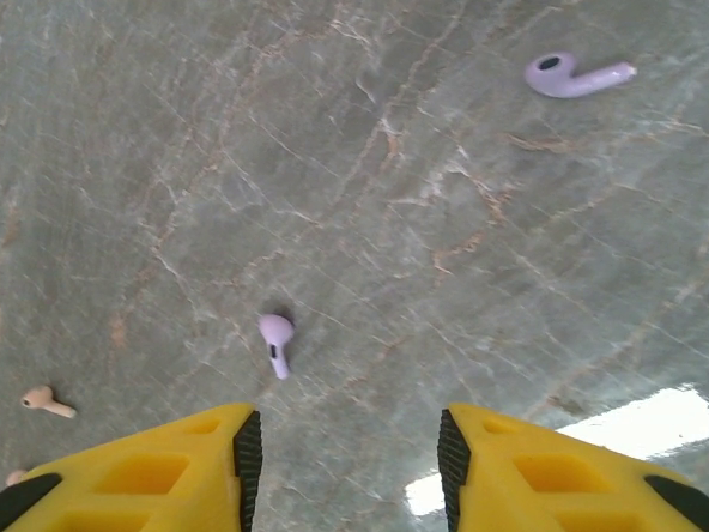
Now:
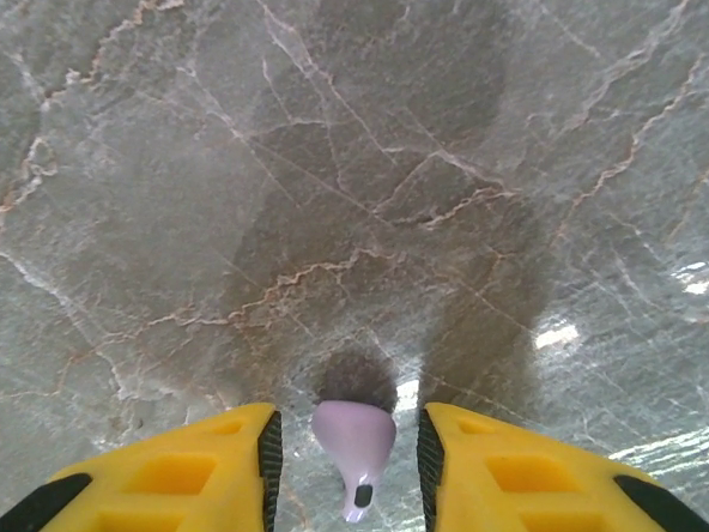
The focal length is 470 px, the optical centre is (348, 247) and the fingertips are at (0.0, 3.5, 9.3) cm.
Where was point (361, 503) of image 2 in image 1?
[272, 355]
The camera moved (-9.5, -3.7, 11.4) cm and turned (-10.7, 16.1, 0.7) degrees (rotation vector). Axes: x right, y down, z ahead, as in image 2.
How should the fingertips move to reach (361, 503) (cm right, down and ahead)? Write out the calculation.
Match in image 1: (272, 355)
Lens distortion: small
Corrected for the turn = (272, 355) rotated by (10.7, -16.1, -0.7) degrees = (131, 272)
Parallax in y = 272 - 503 = -231 px
Pixels from centre = 272 - 247 = 25 px
Depth = (focal length × move down - pixels from centre × move ahead) / parallax = (470 × (-3.7) - 25 × 11.4) / (-231) = (-1739 - 285) / (-231) = -2024 / (-231) = 8.8 cm
Right of the camera = (x - centre x) × depth / focal length = (361 - 348) × 8.8 / 470 = 0.2 cm
Down from the camera = (y - centre y) × depth / focal length = (503 - 247) × 8.8 / 470 = 4.8 cm
Offset = (right, down, depth) - fingertips = (0.2, 4.8, 8.8) - (0.0, 3.5, 9.3) = (0.2, 1.3, -0.5) cm
Between the fingers? yes
